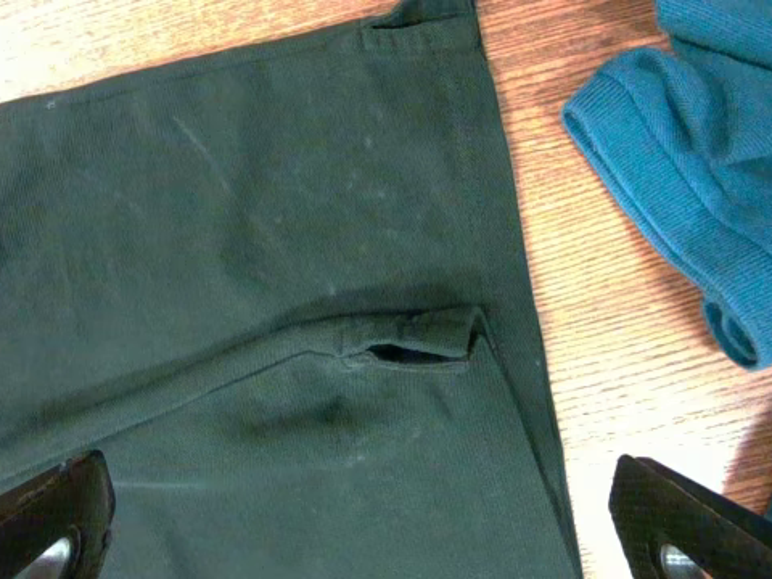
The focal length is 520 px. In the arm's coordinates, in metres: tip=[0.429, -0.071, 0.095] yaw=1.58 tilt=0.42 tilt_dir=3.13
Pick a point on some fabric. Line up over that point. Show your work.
Fabric: at (734, 131)
Where the gripper would land: (372, 376)
Error right in the image ≈ 0.124 m
Error up in the image ≈ 0.089 m
Image right, in the arm's axes = (cos(yaw), sin(yaw)) = (cos(1.58), sin(1.58)) = (-0.009, 1.000)
Image up, in the arm's axes = (-sin(yaw), cos(yaw)) = (-1.000, -0.009)
Move = error right * image right + error up * image up = 0.124 * (-0.009, 1.000) + 0.089 * (-1.000, -0.009) = (-0.090, 0.123) m
Goal = tip + move = (0.429, -0.071) + (-0.090, 0.123) = (0.339, 0.052) m
Distance to move = sqrt((-0.090)^2 + 0.123^2) = 0.152 m
Lined up before the move (within 0.02 m)? 0.152 >= 0.02, so no
